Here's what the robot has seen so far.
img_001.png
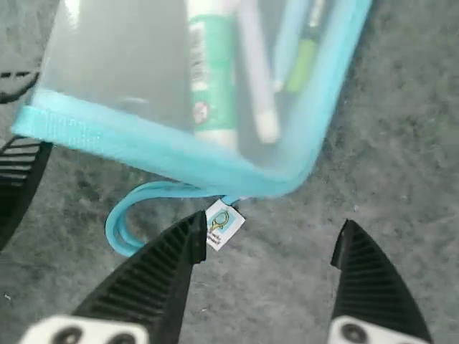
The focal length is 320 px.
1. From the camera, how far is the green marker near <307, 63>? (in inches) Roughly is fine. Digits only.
7
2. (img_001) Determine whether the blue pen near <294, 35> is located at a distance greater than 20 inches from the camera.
No.
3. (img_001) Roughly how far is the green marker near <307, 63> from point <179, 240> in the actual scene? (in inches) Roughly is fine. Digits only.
5
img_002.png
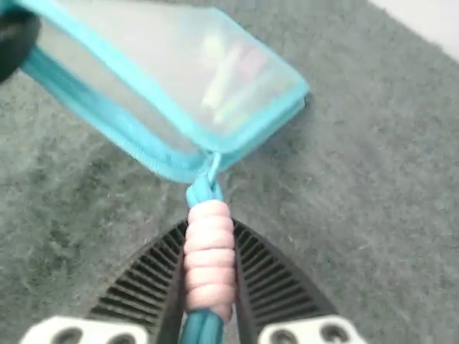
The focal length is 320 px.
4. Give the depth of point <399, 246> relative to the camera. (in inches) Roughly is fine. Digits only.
11
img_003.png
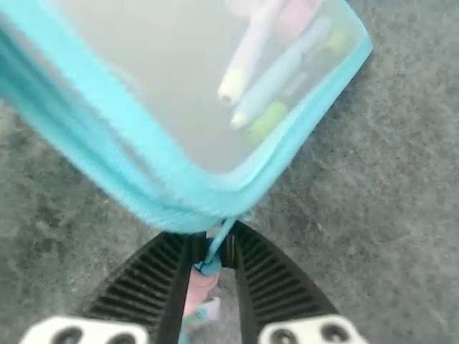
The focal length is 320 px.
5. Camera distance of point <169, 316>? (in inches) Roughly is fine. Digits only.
3
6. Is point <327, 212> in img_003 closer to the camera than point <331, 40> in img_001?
No.
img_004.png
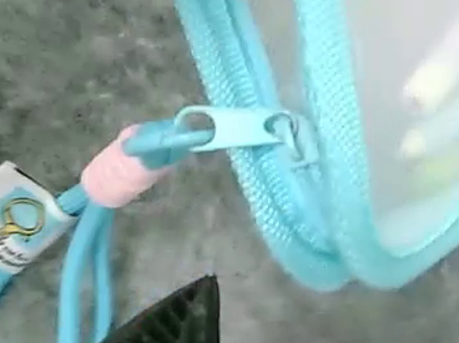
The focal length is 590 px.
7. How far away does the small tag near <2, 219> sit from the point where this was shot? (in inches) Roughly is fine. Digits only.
7
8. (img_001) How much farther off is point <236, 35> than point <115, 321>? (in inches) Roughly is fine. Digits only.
4
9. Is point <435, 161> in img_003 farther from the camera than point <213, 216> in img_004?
Yes.
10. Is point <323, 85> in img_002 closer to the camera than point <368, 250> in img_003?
No.
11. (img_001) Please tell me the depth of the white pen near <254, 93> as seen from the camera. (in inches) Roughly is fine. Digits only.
7
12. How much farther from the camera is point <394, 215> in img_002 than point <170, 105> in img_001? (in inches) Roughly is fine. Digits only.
4
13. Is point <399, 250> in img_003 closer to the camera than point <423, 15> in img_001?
No.
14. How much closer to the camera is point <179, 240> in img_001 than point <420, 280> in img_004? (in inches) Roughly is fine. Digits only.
4
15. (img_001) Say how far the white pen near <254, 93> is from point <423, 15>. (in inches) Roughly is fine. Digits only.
4
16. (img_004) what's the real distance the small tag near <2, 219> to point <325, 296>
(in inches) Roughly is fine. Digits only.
4
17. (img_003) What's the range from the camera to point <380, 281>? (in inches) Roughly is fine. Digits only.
9
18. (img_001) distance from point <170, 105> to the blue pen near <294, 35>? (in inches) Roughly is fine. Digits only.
3
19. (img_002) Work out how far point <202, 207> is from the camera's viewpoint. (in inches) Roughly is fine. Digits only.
5
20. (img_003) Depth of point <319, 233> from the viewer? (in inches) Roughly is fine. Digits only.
9
